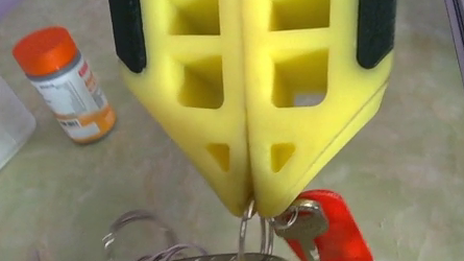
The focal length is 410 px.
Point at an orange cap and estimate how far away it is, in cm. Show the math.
Position in the image: (47, 50)
Opposite edges: (21, 66), (70, 35)
Span in the image = sqrt((70 - 21)**2 + (66 - 35)**2) = 58 px
Real span ~ 4.9 cm
Distance = focal length * real span / span in the image = 410 * 4.9 / 58 = 34.6 cm
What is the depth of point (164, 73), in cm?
7.7
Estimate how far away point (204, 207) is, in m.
0.342
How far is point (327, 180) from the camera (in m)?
0.337
